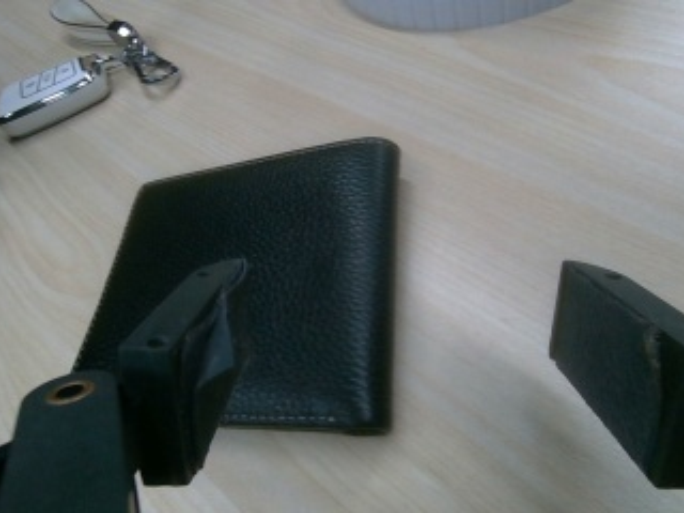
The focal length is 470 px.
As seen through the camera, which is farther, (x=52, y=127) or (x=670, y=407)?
(x=52, y=127)

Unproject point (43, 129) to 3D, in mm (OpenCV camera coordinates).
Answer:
(-174, -74, 276)

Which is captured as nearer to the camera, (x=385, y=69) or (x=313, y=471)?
(x=313, y=471)

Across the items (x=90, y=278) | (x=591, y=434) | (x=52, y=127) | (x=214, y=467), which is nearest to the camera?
(x=591, y=434)

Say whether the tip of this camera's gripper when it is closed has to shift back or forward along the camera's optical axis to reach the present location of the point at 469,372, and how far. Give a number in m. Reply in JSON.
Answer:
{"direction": "forward", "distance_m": 0.028}

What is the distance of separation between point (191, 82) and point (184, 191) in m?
0.098

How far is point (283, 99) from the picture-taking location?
0.227 meters

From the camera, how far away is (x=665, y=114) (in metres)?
0.162

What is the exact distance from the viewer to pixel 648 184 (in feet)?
0.497

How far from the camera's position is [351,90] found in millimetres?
216

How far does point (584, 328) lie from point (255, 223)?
0.387 feet

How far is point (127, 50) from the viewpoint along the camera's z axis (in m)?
0.276

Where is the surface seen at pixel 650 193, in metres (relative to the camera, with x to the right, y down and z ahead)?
(0.102, -0.021, 0.150)

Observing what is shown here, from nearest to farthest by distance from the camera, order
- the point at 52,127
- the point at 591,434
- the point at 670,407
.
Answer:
the point at 670,407 → the point at 591,434 → the point at 52,127

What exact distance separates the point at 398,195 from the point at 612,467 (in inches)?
4.13

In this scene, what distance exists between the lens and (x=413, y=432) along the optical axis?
0.136 m

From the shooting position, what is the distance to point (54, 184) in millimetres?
247

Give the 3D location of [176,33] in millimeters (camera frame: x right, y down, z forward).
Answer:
(-101, -137, 287)

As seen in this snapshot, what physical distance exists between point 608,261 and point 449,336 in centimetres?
5.5

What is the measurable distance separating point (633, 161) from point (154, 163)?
208 millimetres

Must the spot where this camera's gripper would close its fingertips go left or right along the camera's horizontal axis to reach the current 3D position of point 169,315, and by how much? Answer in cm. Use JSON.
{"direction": "left", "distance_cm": 4.0}

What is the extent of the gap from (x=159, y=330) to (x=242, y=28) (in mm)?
245

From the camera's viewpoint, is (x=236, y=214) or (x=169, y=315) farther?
(x=236, y=214)

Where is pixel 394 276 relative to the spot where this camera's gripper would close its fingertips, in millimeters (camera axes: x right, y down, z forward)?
(5, 0, 43)

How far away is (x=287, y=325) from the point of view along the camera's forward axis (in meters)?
0.146

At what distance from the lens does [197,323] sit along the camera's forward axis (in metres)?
0.074

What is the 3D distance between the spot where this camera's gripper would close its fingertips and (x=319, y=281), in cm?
4.3
